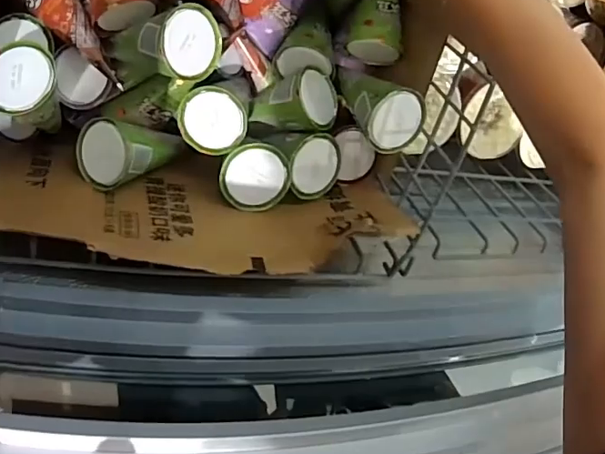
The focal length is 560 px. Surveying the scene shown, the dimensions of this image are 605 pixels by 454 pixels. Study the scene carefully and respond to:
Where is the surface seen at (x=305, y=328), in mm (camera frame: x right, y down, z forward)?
(4, 83, 455)

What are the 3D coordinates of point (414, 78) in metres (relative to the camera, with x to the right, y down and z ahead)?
(0.106, -0.131, 0.496)

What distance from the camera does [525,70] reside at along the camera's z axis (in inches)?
11.40

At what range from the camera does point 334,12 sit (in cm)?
55.0

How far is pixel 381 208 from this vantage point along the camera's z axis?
1.720ft

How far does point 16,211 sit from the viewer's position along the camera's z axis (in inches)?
14.60

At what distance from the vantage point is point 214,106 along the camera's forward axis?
1.497ft

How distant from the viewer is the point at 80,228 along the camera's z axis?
1.261ft

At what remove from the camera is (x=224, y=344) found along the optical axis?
1.409 feet

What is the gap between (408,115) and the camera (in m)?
0.473

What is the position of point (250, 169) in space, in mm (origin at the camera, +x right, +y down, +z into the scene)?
(-44, -49, 474)

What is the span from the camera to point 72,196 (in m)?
0.416
